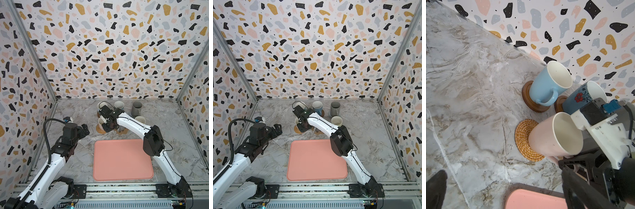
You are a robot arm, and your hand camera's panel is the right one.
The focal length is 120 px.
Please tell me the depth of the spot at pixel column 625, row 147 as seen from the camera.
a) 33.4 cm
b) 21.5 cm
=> b
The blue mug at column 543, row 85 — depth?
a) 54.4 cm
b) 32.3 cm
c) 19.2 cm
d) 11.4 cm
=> b
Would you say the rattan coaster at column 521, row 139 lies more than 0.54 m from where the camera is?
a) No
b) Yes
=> a
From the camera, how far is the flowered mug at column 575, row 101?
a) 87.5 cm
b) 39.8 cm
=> b
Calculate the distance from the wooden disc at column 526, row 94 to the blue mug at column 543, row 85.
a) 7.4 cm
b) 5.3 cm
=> a
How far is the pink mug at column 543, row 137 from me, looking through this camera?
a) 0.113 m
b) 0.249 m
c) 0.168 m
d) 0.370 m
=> b
